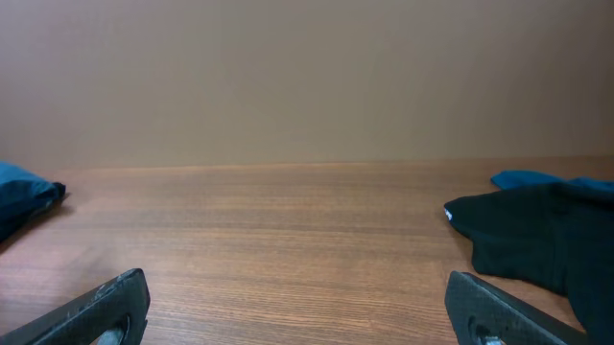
the fabric at pixel (538,228) side relative to gripper (left/right) ... right
fingers to the fabric at pixel (538,228) forward along the approach axis (mm) ... 228
